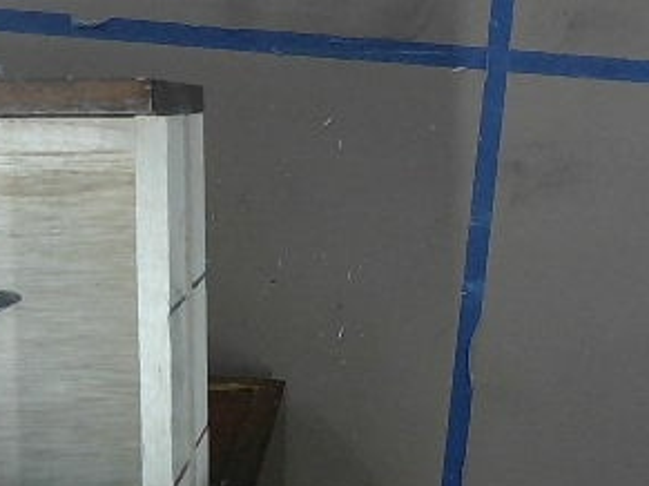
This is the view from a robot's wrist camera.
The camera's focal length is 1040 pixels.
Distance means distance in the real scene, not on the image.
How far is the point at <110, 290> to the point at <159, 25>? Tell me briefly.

Straight line: 15.5 cm.

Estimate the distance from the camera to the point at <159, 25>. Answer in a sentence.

It's about 45.9 cm away.

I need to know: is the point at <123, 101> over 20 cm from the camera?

Yes

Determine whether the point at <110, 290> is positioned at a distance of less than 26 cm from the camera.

No

